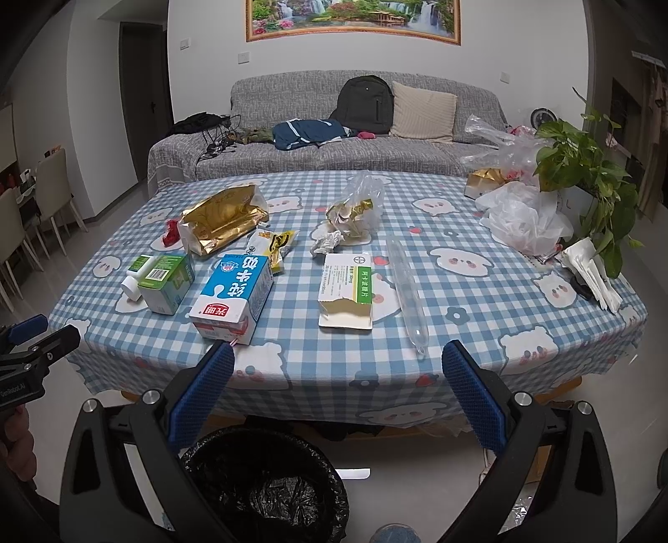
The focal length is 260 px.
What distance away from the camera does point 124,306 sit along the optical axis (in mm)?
294

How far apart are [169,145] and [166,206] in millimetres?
720

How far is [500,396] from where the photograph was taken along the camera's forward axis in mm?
63

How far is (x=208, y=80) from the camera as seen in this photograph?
1371 millimetres

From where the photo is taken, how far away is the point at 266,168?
3.533 ft

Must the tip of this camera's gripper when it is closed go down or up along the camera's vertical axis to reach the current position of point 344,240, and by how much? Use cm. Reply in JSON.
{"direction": "up", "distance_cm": 8.4}

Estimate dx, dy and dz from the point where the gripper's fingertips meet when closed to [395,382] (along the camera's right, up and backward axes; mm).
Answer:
(55, -76, -111)

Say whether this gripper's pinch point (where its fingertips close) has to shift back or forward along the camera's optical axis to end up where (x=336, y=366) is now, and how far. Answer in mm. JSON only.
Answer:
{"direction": "forward", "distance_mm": 118}

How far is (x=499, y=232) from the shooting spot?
42.7 centimetres

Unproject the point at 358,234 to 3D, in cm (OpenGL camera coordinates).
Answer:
(2.9, 5.8, -40.4)

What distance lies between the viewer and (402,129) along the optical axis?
1.36 metres

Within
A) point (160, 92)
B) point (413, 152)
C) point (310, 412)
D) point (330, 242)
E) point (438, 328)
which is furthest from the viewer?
point (160, 92)

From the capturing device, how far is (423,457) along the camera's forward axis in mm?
510

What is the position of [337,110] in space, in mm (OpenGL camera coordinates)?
(-19, 998, -1366)

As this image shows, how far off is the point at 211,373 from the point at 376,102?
1.67m

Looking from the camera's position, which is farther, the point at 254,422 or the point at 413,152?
the point at 413,152

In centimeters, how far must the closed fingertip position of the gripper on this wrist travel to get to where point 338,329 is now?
15.6

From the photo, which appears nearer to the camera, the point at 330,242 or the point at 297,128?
the point at 330,242

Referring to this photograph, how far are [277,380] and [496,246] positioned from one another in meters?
0.42

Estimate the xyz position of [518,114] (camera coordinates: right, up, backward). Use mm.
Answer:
(1390, 1229, -1367)

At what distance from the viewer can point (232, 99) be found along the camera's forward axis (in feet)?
4.50

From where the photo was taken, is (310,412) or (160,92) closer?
(310,412)

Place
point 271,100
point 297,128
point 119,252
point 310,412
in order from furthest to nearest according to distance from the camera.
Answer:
point 271,100
point 297,128
point 119,252
point 310,412

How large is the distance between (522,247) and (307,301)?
39.7 centimetres

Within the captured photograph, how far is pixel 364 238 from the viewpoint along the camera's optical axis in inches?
16.62

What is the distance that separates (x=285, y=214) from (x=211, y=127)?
128.0 centimetres

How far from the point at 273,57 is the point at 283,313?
1.92m
